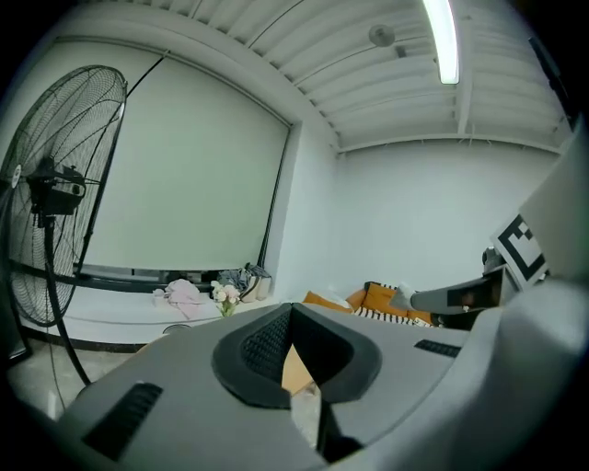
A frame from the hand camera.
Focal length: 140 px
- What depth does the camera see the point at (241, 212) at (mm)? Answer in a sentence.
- The point at (241, 212) lies at roughly 1309 millimeters from the camera.
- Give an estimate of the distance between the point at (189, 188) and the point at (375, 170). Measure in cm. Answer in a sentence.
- The Euclidean distance from the point at (189, 188) to the point at (375, 170) measures 228.1 centimeters.
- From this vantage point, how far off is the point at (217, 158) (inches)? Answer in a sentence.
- The point at (217, 158) appears at a camera distance of 41.0 inches.
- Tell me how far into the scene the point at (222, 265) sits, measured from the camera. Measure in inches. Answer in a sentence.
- The distance from the camera to the point at (222, 265) is 48.0 inches.
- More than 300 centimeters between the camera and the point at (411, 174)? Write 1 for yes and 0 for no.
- 0
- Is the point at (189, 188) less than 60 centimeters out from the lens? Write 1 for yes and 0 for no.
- 0
